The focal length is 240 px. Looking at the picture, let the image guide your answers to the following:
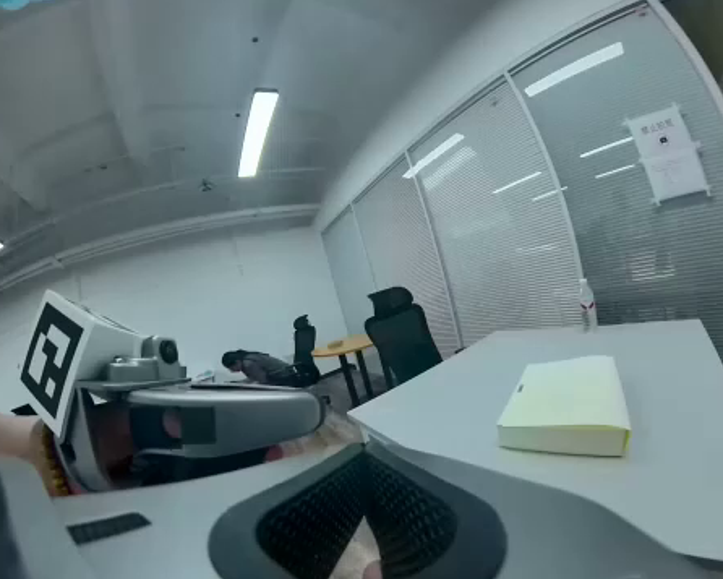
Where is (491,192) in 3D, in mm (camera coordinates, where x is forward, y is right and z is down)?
(1587, 910, -712)

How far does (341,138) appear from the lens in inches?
114.27

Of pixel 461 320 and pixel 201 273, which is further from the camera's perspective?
pixel 201 273

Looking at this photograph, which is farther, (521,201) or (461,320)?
(461,320)

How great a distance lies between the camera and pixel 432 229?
2.096 metres

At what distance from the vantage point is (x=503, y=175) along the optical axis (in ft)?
4.890

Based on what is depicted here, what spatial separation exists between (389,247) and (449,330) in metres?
1.070

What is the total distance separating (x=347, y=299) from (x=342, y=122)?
2356 mm

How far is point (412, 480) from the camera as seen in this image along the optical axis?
66 millimetres

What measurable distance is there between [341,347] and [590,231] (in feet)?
6.635

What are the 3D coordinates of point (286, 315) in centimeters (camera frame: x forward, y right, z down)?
(347.8, -110.1, 36.2)

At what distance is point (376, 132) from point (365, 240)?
120.6 centimetres

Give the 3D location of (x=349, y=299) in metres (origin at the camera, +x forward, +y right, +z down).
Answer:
(3.546, -0.177, 0.137)

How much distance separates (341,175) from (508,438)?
3.277 metres

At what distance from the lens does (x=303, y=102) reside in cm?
243.9

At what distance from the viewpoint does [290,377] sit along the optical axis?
2.444 m

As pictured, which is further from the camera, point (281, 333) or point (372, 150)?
point (281, 333)

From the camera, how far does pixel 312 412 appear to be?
4.83 inches

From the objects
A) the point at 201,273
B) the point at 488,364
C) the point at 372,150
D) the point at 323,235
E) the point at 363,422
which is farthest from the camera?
the point at 323,235

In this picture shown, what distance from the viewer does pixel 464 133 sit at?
1649 mm

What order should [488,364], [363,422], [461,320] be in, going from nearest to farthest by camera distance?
[363,422] < [488,364] < [461,320]

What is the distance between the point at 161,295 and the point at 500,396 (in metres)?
3.781

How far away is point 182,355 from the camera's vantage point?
8.956 ft
